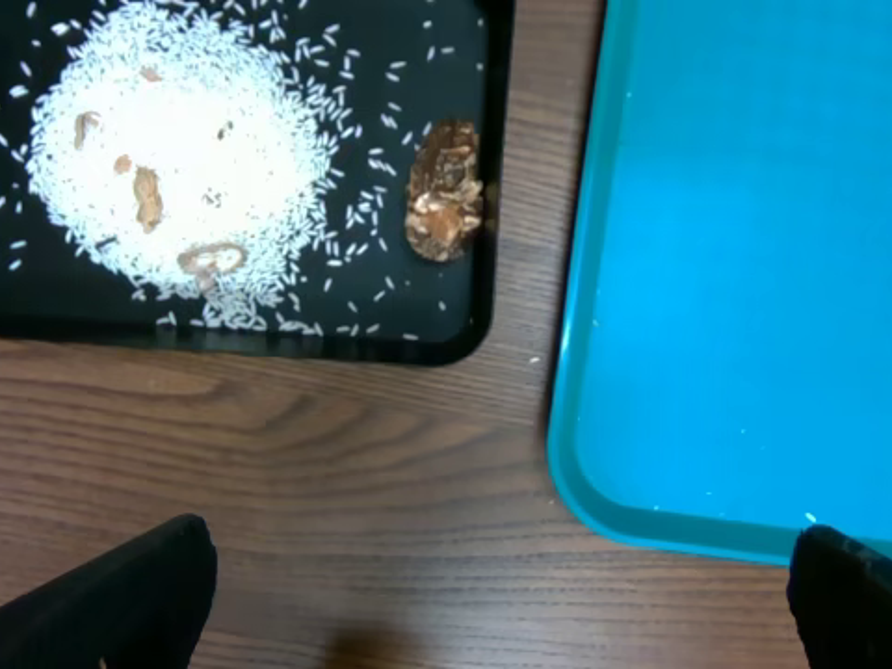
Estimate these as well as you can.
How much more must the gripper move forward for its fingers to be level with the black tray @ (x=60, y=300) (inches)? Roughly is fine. Looks like 7 in.
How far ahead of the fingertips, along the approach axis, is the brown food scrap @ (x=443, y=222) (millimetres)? Looks like 194 mm.
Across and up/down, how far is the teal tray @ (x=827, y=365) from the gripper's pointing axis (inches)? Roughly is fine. The alignment correction needed for the teal tray @ (x=827, y=365) in the end effector's frame is 6 in right and 3 in down.
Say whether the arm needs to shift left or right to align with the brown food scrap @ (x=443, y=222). Should be left.
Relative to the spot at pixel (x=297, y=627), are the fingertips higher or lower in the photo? The fingertips are higher in the photo.
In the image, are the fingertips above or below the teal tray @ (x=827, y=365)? The fingertips appear below the teal tray @ (x=827, y=365) in the image.
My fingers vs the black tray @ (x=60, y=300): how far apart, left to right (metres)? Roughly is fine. Roughly 0.21 m left for the black tray @ (x=60, y=300).
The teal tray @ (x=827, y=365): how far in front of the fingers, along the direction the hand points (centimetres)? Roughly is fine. Around 19 cm to go.
